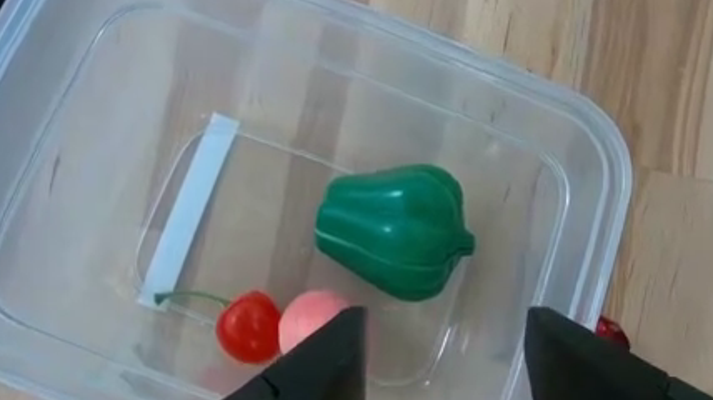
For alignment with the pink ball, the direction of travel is left.
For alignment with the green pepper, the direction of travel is left.
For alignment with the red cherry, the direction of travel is left.
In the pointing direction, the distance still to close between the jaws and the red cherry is 7.8 cm.
